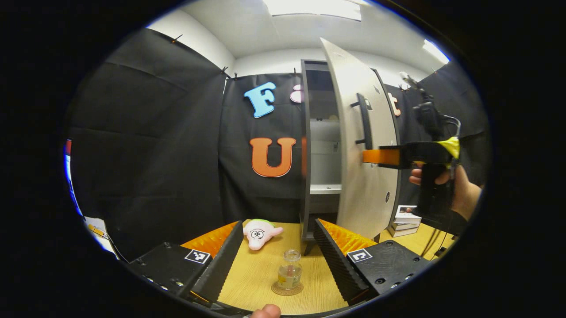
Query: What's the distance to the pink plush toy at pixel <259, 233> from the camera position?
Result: 51 cm
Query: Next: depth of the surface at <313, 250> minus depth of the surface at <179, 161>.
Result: -18 cm
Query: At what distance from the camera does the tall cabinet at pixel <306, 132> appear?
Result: 45 cm
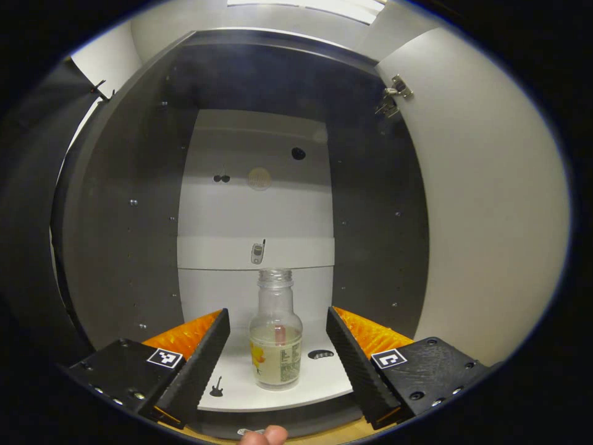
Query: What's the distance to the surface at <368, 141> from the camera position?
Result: 31 cm
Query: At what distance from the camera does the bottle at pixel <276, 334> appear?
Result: 17 cm
